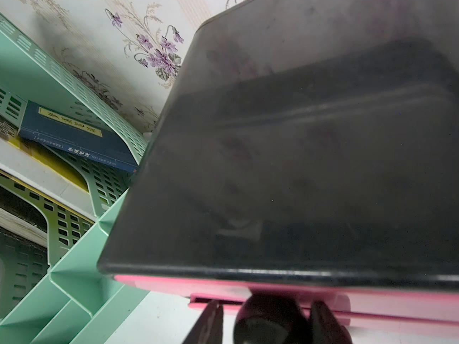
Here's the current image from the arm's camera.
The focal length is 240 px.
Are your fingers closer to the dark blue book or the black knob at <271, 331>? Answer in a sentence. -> The black knob is the nearer one.
